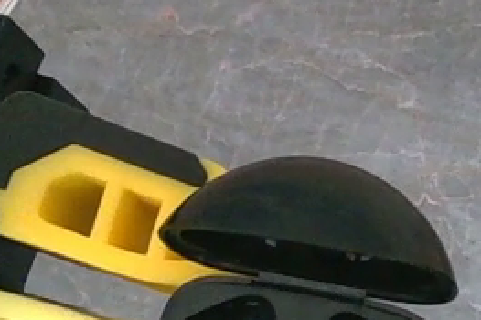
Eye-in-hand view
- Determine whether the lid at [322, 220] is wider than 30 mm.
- nope
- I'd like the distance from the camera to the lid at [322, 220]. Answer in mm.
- ~106 mm
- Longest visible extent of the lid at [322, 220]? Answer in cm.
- ~4.1 cm
